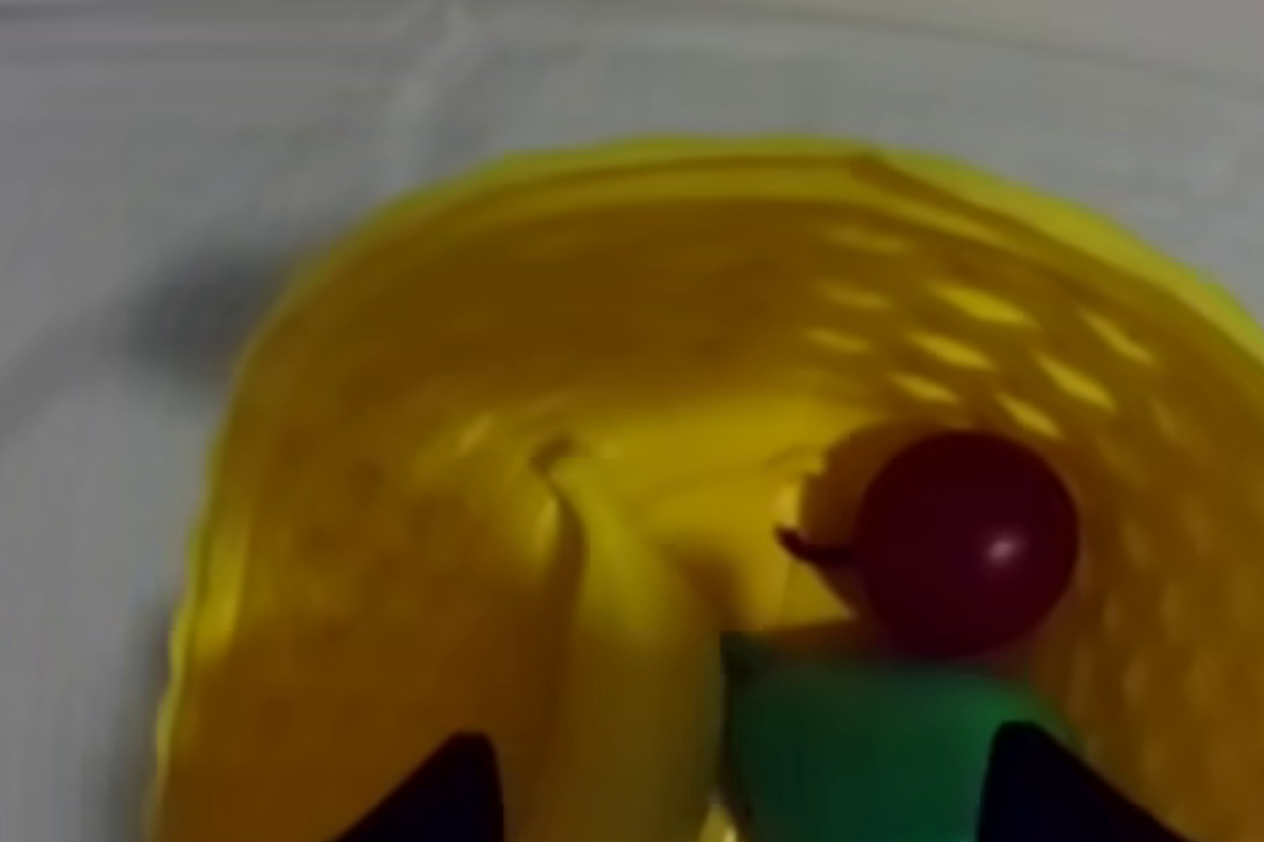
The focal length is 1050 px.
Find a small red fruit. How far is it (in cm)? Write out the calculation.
Position in the image: (970, 540)
Edge pixels: (866, 608), (1058, 477)
Size in pixels = √((1058 − 866)² + (608 − 477)²) = 232 px
Physical size ≈ 5.3 cm
Distance = focal length × physical size / size in pixels = 1050 × 5.3 / 232 = 24.0 cm
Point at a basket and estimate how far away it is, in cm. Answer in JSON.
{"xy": [353, 480], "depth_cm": 19.5}
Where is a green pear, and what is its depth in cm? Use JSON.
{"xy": [867, 791], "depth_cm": 20.7}
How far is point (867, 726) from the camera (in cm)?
21.2
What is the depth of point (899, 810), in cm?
20.3
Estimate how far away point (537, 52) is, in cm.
30.4
